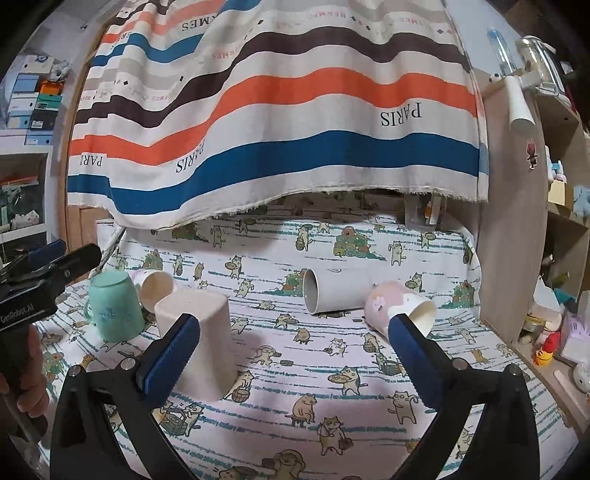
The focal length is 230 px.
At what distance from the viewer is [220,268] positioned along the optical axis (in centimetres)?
49.4

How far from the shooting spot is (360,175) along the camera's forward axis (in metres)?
0.407

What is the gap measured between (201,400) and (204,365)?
53mm

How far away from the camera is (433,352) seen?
0.070 meters

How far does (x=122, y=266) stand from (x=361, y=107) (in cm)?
71.8

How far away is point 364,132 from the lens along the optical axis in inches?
15.11

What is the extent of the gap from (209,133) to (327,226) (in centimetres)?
30.2

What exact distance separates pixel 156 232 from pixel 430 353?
2.031ft

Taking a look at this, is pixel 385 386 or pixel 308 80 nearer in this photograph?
pixel 385 386

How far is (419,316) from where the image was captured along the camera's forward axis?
0.302m

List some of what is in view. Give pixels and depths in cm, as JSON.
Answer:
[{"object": "pink cup", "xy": [396, 308], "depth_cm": 27.8}, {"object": "grey cup", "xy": [333, 290], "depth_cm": 36.6}]

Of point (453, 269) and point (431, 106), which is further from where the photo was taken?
point (453, 269)

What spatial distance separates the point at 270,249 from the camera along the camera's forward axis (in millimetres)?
481

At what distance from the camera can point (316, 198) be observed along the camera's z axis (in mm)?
601

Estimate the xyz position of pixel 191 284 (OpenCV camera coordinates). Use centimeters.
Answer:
(-23.8, 8.2, 48.1)

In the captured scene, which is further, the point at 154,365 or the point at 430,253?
the point at 430,253

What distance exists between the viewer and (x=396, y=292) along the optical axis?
11.83 inches

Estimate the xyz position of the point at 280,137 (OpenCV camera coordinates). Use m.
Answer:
(-0.029, -0.213, 0.393)
